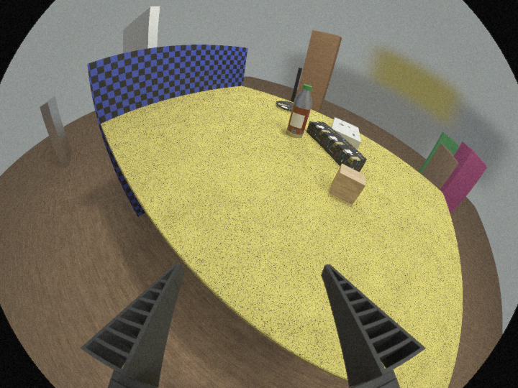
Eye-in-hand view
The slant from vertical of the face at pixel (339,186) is 0 deg.
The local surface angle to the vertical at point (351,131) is 89 deg.
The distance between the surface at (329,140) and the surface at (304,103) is 13.9 centimetres.
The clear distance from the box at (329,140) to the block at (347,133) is 3.1 centimetres.
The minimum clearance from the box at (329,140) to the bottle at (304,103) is 3.5 centimetres.
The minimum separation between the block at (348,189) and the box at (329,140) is 8.1 centimetres.
